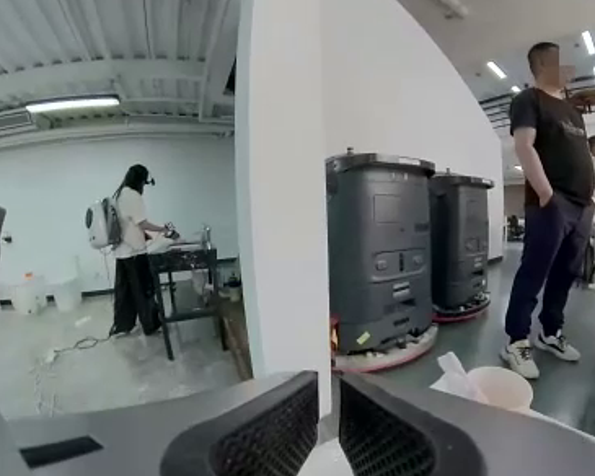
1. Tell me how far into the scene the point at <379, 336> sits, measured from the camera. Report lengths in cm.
105.2
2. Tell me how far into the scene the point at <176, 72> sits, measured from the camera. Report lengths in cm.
236.2
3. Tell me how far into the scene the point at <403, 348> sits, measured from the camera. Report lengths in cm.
107.6
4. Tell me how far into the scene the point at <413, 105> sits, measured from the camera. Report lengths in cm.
198.2
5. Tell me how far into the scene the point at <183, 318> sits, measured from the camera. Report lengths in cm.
183.6
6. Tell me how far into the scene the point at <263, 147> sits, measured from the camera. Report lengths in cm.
66.0
